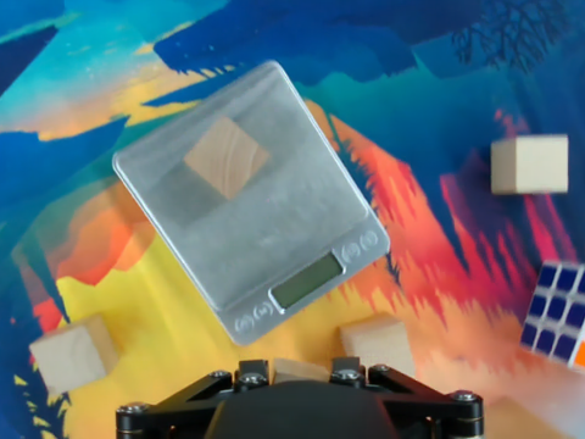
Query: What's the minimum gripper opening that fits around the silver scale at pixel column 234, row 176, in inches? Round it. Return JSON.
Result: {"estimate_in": 4}
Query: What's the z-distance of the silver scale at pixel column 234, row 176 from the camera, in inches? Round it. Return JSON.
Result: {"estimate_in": 10}
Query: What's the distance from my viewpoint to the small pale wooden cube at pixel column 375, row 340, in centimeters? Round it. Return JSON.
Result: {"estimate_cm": 30}
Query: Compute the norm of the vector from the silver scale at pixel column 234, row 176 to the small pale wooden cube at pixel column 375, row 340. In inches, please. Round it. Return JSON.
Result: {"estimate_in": 5}
